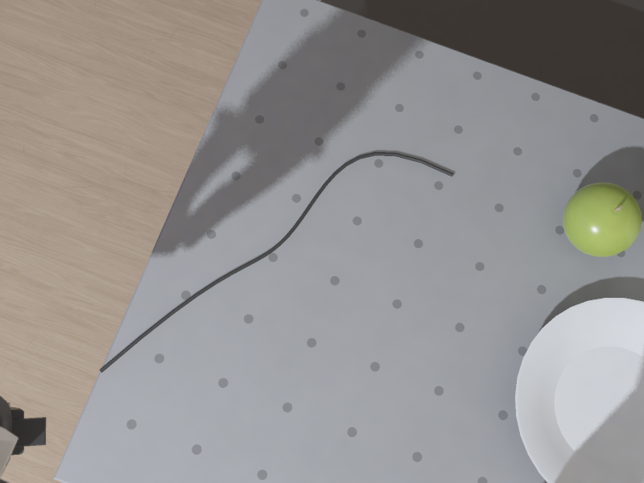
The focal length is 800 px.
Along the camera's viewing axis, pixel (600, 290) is seven hundred thirty-three millimetres out.
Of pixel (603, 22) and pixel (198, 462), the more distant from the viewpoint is pixel (603, 22).
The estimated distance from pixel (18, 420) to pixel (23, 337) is one thousand one hundred one millimetres.
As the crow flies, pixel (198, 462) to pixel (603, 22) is seven hundred sixty-one millimetres.
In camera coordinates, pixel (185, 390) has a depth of six hundred ninety-two millimetres.
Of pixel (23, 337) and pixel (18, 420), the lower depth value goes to pixel (18, 420).
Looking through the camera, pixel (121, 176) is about one thousand five hundred fifty-one millimetres away.
